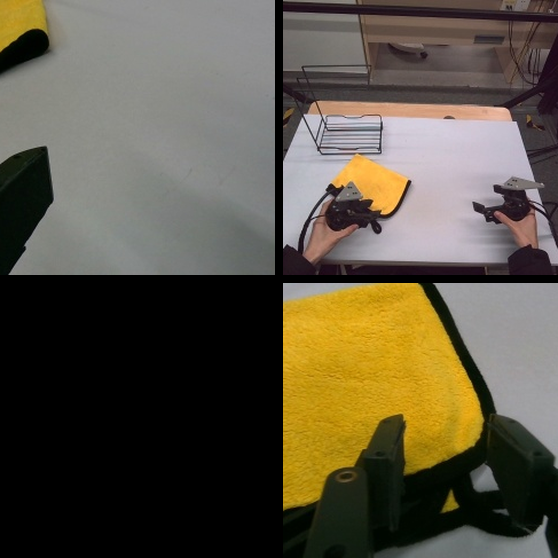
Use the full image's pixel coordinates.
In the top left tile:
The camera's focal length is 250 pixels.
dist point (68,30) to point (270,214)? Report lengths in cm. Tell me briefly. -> 26.8 cm or so.
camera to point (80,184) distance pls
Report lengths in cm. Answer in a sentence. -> It's 15.9 cm away.
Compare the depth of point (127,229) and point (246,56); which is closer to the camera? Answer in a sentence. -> I'd say point (127,229).
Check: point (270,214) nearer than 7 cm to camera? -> No.
